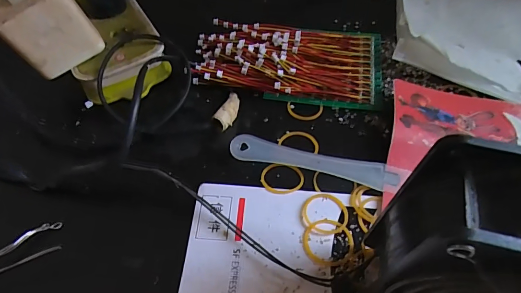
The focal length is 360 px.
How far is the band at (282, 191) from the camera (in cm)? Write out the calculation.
Edges: (260, 179), (304, 179)
True span ≈ 3.2 cm
Span in pixels = 304 − 260 = 44 px
Depth = focal length × true span / span in pixels = 360 × 3.2 / 44 = 26.2 cm
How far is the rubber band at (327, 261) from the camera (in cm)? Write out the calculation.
Edges: (302, 242), (353, 242)
True span ≈ 3.2 cm
Span in pixels = 353 − 302 = 51 px
Depth = focal length × true span / span in pixels = 360 × 3.2 / 51 = 22.6 cm
